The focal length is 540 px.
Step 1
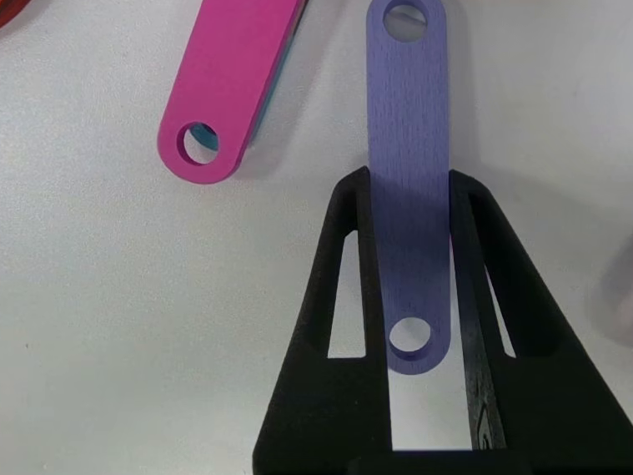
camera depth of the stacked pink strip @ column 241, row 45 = 12.0cm
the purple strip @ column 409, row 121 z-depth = 11.4cm
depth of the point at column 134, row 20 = 13.2cm
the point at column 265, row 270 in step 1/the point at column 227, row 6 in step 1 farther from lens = the point at column 265, row 270 in step 1
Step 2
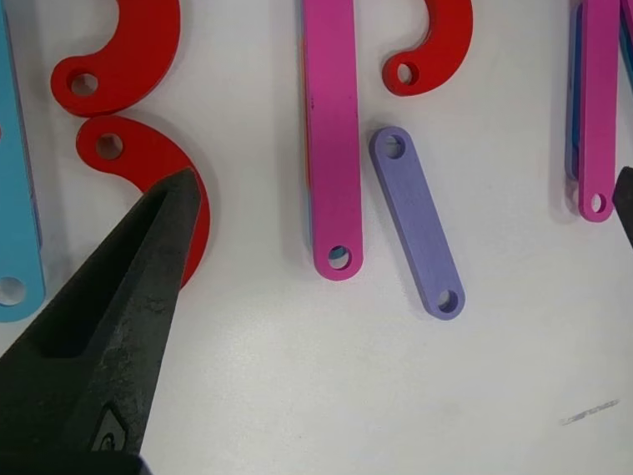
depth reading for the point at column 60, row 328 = 8.3cm
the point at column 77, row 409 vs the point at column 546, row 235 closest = the point at column 77, row 409
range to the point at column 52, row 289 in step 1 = 15.1cm
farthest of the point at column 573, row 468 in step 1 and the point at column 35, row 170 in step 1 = the point at column 35, row 170 in step 1
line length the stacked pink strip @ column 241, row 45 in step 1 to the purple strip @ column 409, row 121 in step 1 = 4.1cm
